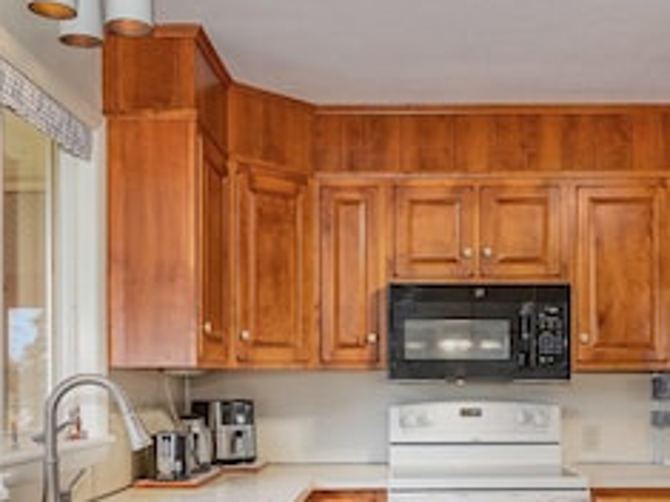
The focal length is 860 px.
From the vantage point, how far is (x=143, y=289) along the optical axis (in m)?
2.89

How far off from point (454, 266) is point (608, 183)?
72 cm

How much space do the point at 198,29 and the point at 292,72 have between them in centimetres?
47

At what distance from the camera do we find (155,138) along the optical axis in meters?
2.96

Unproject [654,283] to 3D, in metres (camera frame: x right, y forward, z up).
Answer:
(1.32, 3.47, -0.14)

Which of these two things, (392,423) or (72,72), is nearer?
(72,72)

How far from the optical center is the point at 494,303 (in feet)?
11.1

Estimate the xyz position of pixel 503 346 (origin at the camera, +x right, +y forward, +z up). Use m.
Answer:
(0.68, 3.37, -0.39)

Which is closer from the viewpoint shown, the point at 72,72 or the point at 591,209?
the point at 72,72

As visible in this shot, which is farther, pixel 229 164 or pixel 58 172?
pixel 229 164

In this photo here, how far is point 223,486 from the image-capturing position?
9.74 ft

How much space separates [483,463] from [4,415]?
6.36 feet

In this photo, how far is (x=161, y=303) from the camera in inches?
113

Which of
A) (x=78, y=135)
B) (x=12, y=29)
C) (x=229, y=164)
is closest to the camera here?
(x=12, y=29)

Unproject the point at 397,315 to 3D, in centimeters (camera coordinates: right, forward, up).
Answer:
(26, 340, -27)

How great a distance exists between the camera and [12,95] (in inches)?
90.2

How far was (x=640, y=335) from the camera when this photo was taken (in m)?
3.44

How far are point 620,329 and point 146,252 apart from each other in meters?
1.89

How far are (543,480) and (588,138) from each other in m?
1.43

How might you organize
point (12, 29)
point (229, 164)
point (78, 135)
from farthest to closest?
point (229, 164), point (78, 135), point (12, 29)

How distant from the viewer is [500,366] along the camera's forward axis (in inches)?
132

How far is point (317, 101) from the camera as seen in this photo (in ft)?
11.9

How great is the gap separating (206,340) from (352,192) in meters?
0.99
